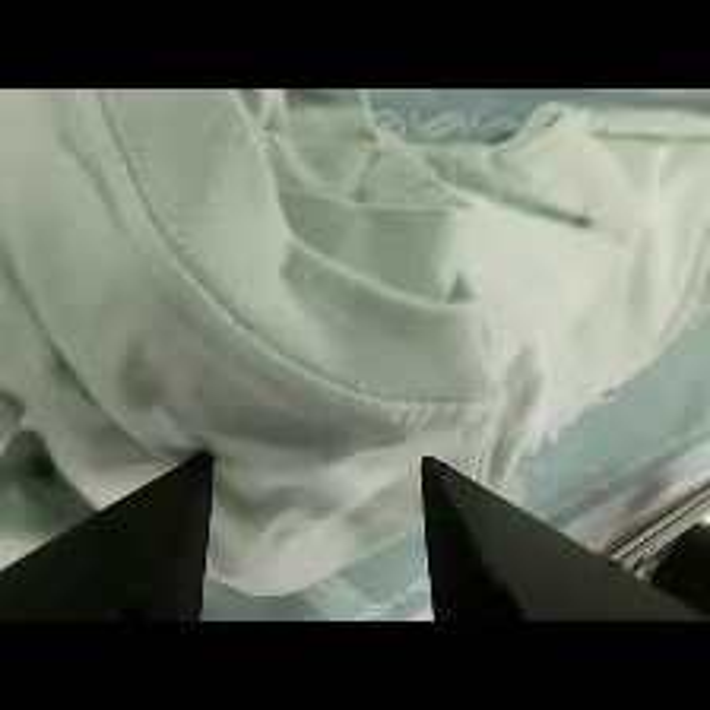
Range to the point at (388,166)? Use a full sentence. In camera coordinates, the point at (388,166) has a depth of 27.5 centimeters.
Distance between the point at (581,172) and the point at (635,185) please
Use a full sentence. A straight line from the point at (581,172) to the point at (635,185) would be 5.6 centimeters long.
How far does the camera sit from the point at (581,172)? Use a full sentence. The z-distance from the camera to the point at (581,172) is 36.0 centimeters.
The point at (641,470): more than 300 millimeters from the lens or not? yes
